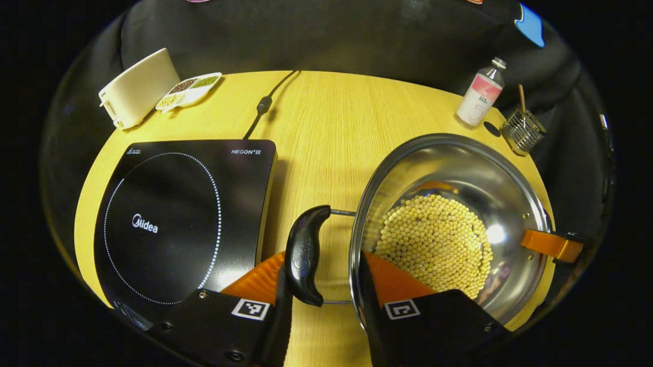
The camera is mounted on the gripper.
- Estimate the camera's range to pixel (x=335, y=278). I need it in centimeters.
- 16.9 centimetres
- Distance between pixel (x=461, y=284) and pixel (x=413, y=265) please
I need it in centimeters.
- 7.0 centimetres
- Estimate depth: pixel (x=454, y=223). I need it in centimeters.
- 18.3 centimetres
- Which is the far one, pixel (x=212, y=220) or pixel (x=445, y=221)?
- pixel (x=445, y=221)
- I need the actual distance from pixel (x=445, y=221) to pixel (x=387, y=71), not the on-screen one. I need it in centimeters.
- 38.9 centimetres
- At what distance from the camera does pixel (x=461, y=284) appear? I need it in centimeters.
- 14.2 centimetres
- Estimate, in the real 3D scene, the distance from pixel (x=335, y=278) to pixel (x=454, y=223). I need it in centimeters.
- 14.9 centimetres
